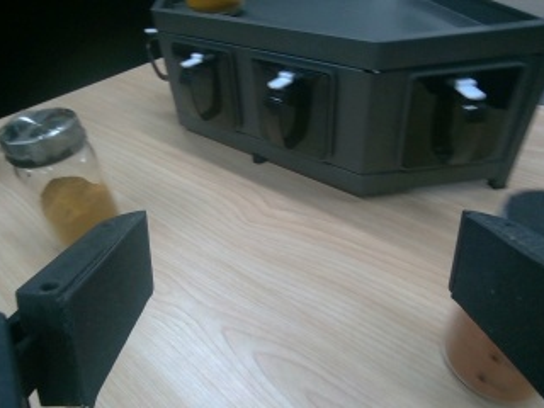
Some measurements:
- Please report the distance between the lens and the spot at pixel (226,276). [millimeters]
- About 271 mm
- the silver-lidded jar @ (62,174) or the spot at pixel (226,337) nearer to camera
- The spot at pixel (226,337)
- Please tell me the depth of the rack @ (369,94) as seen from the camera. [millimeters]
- About 263 mm
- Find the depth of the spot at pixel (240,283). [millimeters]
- About 265 mm
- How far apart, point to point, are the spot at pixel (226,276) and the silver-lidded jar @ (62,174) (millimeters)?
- About 142 mm
